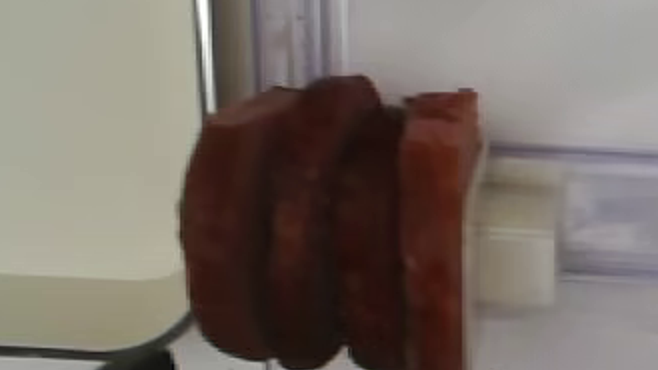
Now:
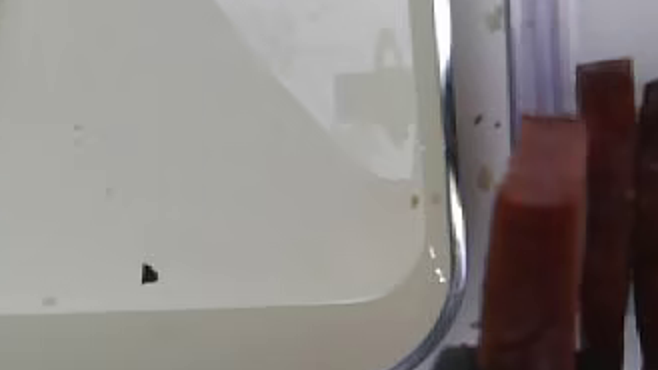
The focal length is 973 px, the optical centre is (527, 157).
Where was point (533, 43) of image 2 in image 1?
[308, 59]
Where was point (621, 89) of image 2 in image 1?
[333, 114]
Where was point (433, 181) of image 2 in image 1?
hidden
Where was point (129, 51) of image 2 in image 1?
out of view
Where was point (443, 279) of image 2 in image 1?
hidden
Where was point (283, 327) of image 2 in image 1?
[70, 296]
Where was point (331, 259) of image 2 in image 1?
[120, 239]
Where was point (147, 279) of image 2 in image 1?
out of view
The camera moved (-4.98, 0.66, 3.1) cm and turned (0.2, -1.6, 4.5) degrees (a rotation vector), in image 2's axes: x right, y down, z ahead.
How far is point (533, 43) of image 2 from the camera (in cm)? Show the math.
Match in image 1: (308, 59)
Lens distortion: small
Without the rotation = (308, 59) rotated by (-0.2, 1.6, -4.5) degrees = (330, 79)
Disparity in x = 330 - 533 = -203 px
Pixels from centre = 330 - 527 = -197 px
Depth = (focal length * move right - pixels from centre * move ahead) / disparity = (973 * (-4.98) - (-197) * 3.1) / (-203) = (-4845.54 - (-610.7)) / (-203) = -4234.84 / (-203) = 20.9 cm
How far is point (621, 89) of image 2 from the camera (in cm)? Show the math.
Match in image 1: (333, 114)
Lens distortion: small
Without the rotation = (333, 114) rotated by (-0.2, 1.6, -4.5) degrees = (358, 132)
Disparity in x = 358 - 621 = -263 px
Pixels from centre = 358 - 527 = -169 px
Depth = (focal length * move right - pixels from centre * move ahead) / disparity = (973 * (-4.98) - (-169) * 3.1) / (-263) = (-4845.54 - (-523.9)) / (-263) = -4321.64 / (-263) = 16.4 cm
